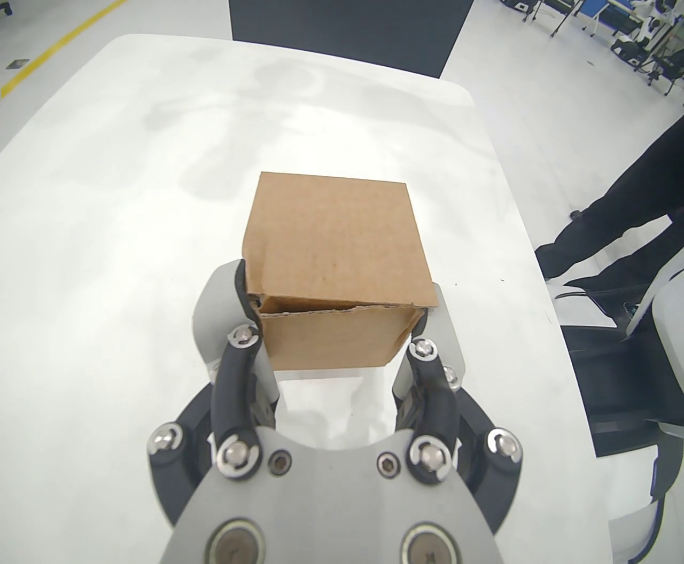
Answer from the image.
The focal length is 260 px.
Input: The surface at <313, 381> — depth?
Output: 188mm
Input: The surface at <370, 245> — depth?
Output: 116mm
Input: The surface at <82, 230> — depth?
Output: 213mm
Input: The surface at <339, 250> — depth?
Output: 113mm
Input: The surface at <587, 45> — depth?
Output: 3849mm
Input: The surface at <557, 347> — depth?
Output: 228mm
